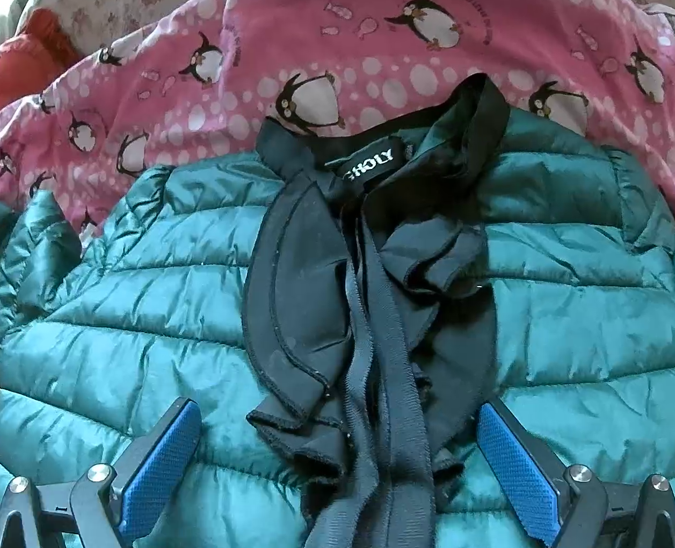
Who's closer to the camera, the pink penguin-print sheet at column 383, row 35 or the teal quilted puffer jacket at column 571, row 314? the teal quilted puffer jacket
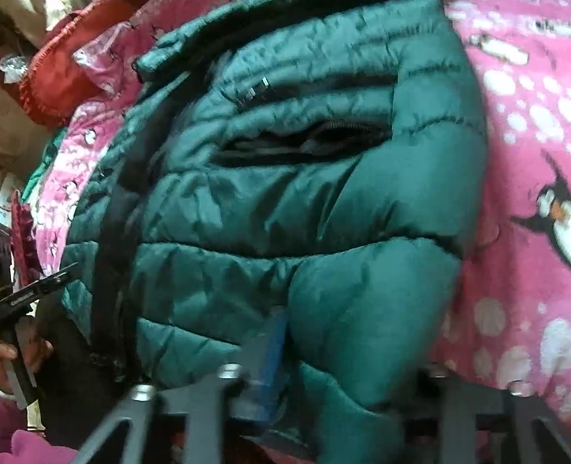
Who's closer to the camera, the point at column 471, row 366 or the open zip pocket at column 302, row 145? the point at column 471, row 366
